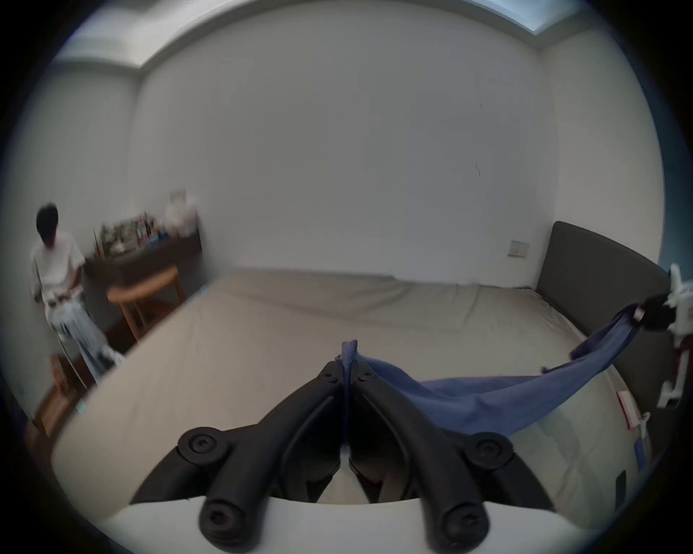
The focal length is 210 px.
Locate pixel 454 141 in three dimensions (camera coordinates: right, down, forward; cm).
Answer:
(53.5, -67.8, 78.2)

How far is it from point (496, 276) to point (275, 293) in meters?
1.25

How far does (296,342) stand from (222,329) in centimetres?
28.4

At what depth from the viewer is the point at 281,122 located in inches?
32.00

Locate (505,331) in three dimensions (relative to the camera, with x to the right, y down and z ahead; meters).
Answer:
(0.644, 0.221, 0.657)

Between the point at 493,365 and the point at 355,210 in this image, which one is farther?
the point at 355,210

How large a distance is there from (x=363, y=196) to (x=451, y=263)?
1.947 feet

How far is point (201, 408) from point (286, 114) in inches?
48.20

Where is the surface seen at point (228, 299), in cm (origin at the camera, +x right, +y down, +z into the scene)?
(-52.6, 10.0, 81.2)

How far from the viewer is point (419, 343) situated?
0.62 meters

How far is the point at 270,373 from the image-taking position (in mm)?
486

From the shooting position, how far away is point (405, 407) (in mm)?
67

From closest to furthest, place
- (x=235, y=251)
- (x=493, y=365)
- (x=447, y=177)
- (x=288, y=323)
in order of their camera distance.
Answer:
(x=493, y=365), (x=288, y=323), (x=447, y=177), (x=235, y=251)

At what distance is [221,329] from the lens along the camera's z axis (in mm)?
626

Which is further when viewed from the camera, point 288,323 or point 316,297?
point 316,297

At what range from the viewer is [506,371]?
0.47 metres

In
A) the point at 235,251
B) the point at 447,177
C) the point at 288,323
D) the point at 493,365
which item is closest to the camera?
the point at 493,365

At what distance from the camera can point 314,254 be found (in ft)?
3.56

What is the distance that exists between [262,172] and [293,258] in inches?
19.83

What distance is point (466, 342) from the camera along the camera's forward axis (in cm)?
61.9

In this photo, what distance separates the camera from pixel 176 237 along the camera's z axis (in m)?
0.93

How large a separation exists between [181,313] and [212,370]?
0.41 metres

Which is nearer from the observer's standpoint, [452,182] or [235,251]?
[452,182]
